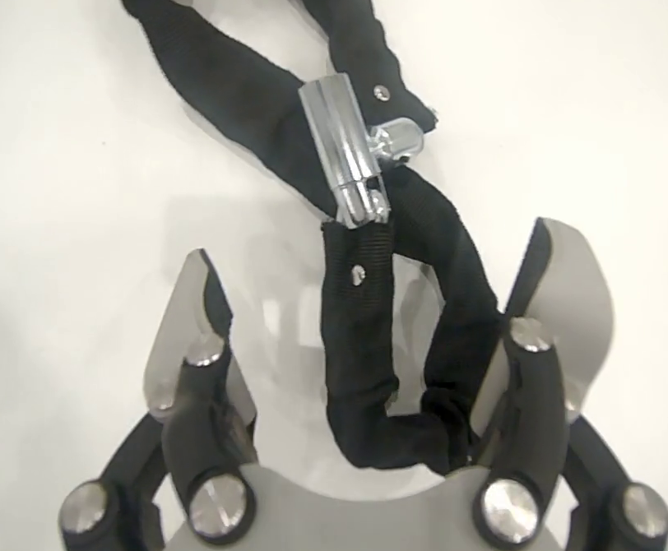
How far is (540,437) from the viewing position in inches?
2.60

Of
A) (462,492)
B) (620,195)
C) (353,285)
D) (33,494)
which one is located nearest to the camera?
(462,492)

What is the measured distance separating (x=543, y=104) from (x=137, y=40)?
175 millimetres

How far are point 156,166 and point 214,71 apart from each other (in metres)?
0.04

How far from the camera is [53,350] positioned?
0.14 metres

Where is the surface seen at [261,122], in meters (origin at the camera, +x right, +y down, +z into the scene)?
(-0.023, -0.052, 0.131)

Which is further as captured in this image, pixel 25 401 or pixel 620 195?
pixel 620 195

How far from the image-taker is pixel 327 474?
0.503ft

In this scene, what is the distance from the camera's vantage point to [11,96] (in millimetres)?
141

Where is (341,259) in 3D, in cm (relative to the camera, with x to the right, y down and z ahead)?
(0.4, -0.5, 11.6)

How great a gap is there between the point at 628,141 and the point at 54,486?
27.6 cm

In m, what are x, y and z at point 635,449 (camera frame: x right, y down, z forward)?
(0.135, 0.078, 0.170)

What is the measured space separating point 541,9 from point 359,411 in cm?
19.6

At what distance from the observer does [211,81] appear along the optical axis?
5.16 inches

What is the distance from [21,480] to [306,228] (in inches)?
5.26

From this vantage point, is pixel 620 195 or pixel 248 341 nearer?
pixel 248 341

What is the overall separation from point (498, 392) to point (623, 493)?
26 mm

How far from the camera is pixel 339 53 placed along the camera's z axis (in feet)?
0.47

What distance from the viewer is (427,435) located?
0.416 ft

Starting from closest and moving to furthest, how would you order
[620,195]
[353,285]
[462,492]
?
[462,492]
[353,285]
[620,195]

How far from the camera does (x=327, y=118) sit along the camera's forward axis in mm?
114

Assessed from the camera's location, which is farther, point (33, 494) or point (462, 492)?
point (33, 494)

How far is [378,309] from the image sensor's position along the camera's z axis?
0.12 m
